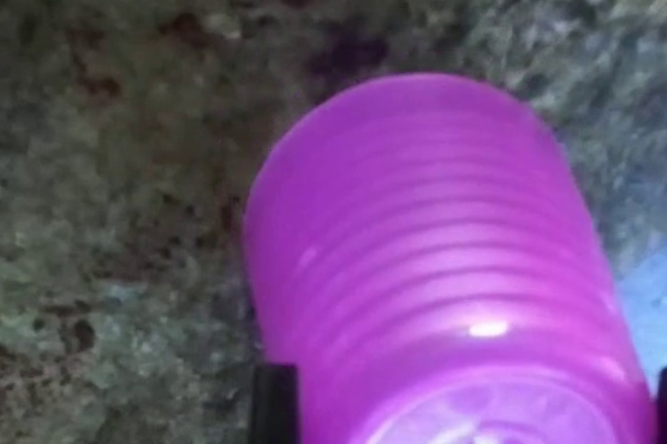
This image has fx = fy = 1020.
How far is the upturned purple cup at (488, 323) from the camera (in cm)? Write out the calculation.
Real size ~ 5.5 cm
Endpoints: (299, 381), (614, 286)
Apparent size = sqrt((614 - 299)**2 + (381 - 286)**2) = 329 px
Distance from the camera = focal length * real size / apparent size = 1020 * 5.5 / 329 = 17.1 cm
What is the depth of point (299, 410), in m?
0.16
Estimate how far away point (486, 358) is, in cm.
14.5
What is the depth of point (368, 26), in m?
0.21
